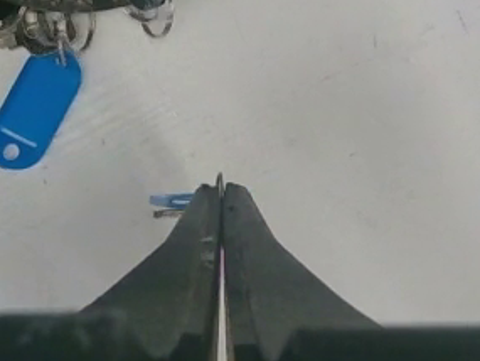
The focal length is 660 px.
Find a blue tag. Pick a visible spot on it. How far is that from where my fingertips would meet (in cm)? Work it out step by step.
Where the fingertips would meet: at (221, 201), depth: about 14.9 cm
Blue tag: at (44, 90), depth: about 24.4 cm
Ahead = object depth - fingertip depth = 24.4 - 14.9 = 9.5 cm
Right of the fingertips: about -6.7 cm
Down from the fingertips: about -3.0 cm
Total distance = sqrt(ahead^2 + right^2 + down^2) = sqrt(9.5^2 + (-6.7)^2 + (-3.0)^2) = 12.0 cm
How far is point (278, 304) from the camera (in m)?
0.083
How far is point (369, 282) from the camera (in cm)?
26.6
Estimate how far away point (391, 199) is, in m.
0.272
